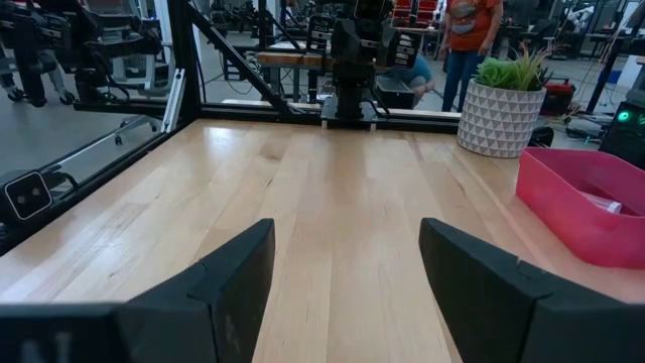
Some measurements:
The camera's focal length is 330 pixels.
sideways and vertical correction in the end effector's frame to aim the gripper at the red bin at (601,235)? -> right by 10.8 inches / down by 4.4 inches
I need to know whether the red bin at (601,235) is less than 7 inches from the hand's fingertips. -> no
